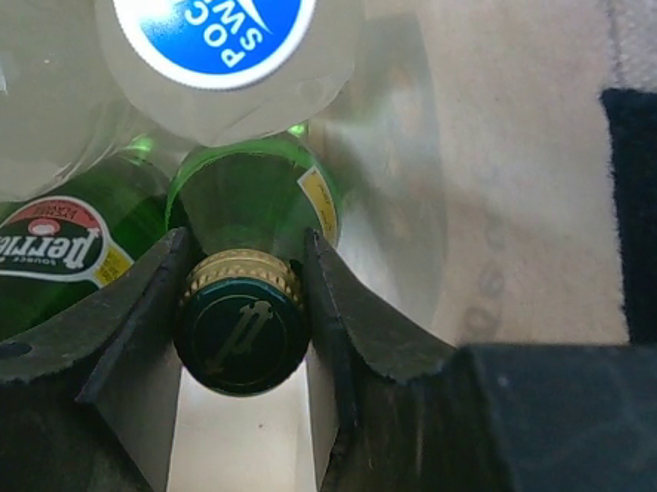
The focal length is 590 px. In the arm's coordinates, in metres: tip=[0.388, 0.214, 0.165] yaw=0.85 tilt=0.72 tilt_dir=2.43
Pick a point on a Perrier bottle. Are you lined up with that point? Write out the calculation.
Perrier bottle: pixel (246, 197)
Spot straight below the gripper: (245, 245)
Offset right in the picture ≈ 0.000 m
Offset up in the picture ≈ 0.009 m
Picture right, in the arm's axes = (cos(yaw), sin(yaw)) = (cos(0.85), sin(0.85)) = (0.660, 0.751)
Picture up, in the arm's axes = (-sin(yaw), cos(yaw)) = (-0.751, 0.660)
Move = offset right × picture right + offset up × picture up = 0.000 × (0.660, 0.751) + 0.009 × (-0.751, 0.660) = (-0.007, 0.006) m
New position = tip + move = (0.388, 0.214) + (-0.007, 0.006) = (0.381, 0.220) m
Distance to move = √((-0.007)² + 0.006²) = 0.009 m
Lined up (within 0.02 m)? 0.009 < 0.02, so yes
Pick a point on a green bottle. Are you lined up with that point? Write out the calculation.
Green bottle: pixel (71, 239)
Spot straight below the gripper: (245, 245)
Offset right in the picture ≈ -0.057 m
Offset up in the picture ≈ -0.008 m
Picture right, in the arm's axes = (cos(yaw), sin(yaw)) = (cos(0.85), sin(0.85)) = (0.660, 0.751)
Picture up, in the arm's axes = (-sin(yaw), cos(yaw)) = (-0.751, 0.660)
Move = offset right × picture right + offset up × picture up = -0.057 × (0.660, 0.751) + (-0.008) × (-0.751, 0.660) = (-0.032, -0.048) m
New position = tip + move = (0.388, 0.214) + (-0.032, -0.048) = (0.356, 0.166) m
Distance to move = √((-0.032)² + (-0.048)²) = 0.058 m
Lined up (within 0.02 m)? 0.058 ≥ 0.02, so no
